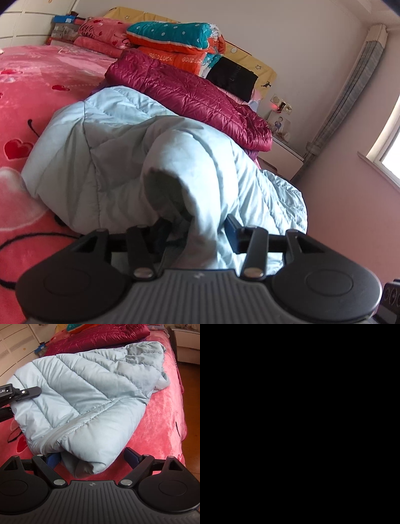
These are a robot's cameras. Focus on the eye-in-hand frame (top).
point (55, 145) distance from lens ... 147 millimeters.
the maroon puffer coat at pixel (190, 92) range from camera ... 394 millimeters.
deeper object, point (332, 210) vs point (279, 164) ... Point (279, 164).
